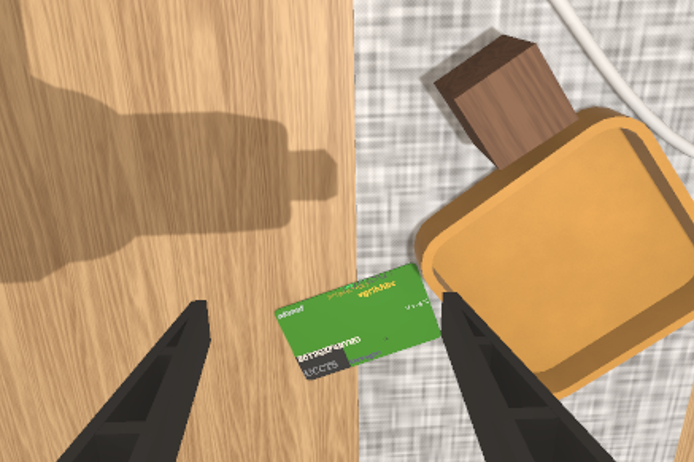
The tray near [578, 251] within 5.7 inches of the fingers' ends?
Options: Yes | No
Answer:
No
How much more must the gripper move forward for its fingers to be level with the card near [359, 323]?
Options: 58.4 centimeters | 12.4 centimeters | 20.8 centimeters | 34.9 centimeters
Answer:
12.4 centimeters
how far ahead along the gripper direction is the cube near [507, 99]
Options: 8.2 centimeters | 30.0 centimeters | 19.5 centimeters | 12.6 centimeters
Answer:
8.2 centimeters
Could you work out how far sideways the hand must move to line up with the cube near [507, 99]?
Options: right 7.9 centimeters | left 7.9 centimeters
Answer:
right 7.9 centimeters
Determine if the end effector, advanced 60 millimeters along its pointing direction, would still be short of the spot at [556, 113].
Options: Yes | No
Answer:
Yes
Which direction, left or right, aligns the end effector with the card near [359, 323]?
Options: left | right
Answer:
right
